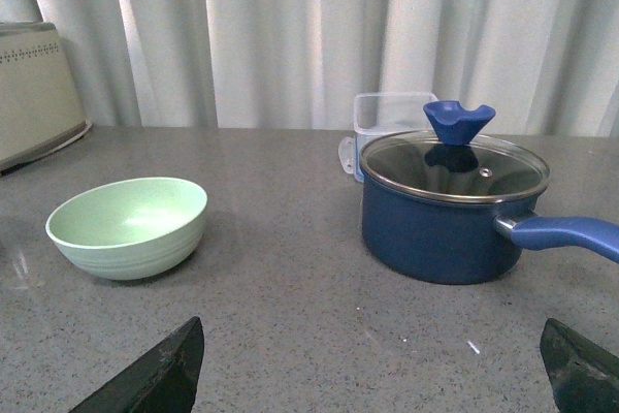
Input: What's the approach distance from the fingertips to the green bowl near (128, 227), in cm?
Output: Around 29.8 cm.
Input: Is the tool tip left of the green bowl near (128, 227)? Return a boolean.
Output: False
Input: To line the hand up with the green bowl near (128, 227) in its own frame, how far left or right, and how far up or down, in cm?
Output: 22.1 cm to the left; 13.6 cm down.
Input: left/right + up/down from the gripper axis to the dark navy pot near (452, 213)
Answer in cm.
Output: 8.8 cm to the right; 7.8 cm down.
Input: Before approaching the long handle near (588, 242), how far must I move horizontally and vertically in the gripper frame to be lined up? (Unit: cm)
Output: 16.0 cm to the right; 6.7 cm down.
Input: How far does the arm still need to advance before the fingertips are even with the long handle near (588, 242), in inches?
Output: Around 6.0 in.
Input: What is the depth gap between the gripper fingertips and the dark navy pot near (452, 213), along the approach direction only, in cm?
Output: Around 21.6 cm.
